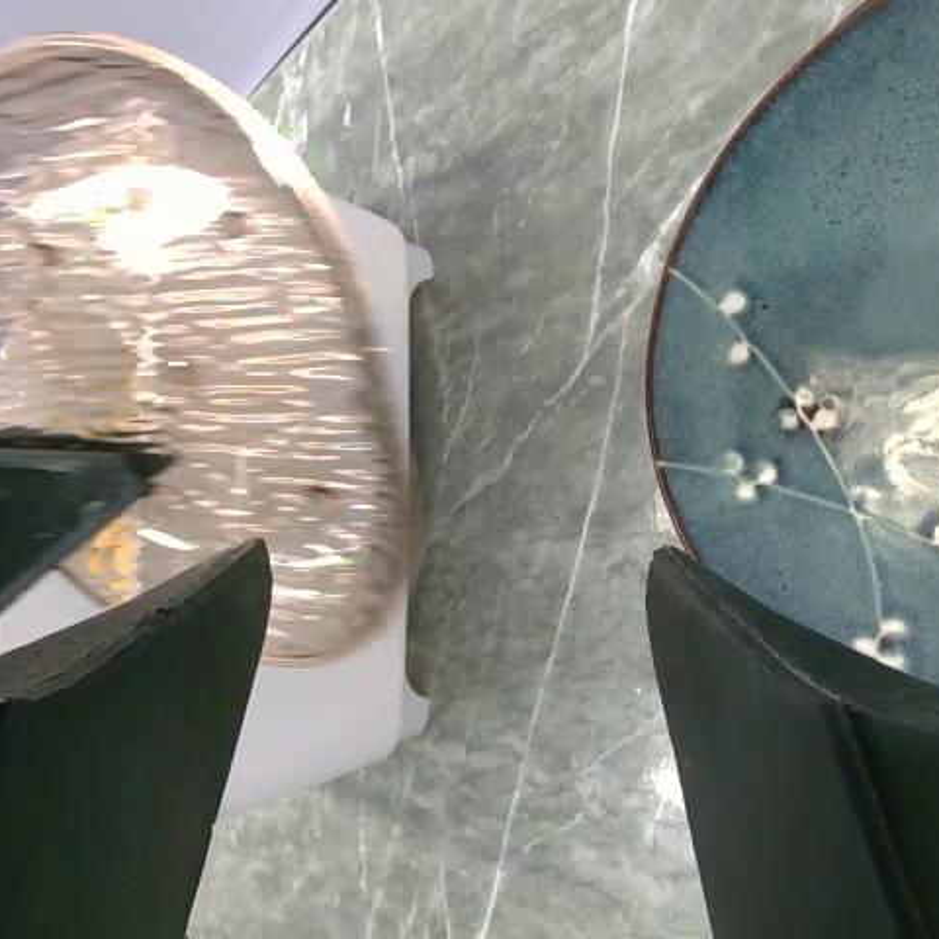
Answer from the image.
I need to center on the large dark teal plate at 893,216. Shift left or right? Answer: right
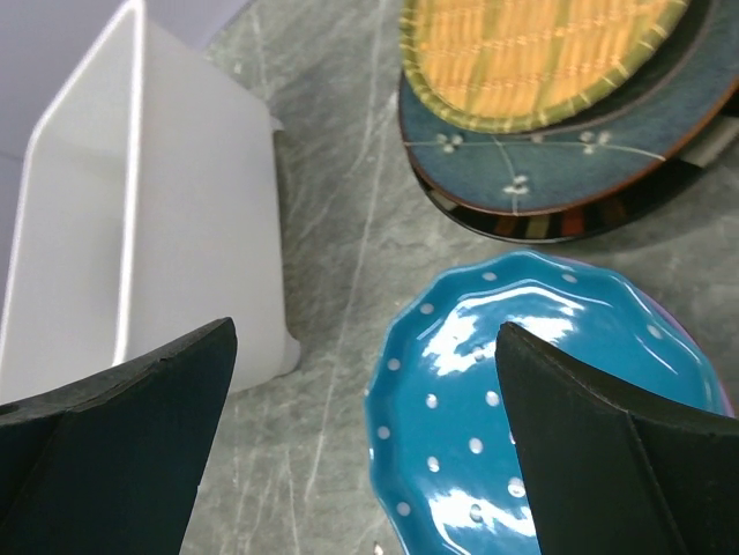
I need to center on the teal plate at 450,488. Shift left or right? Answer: right
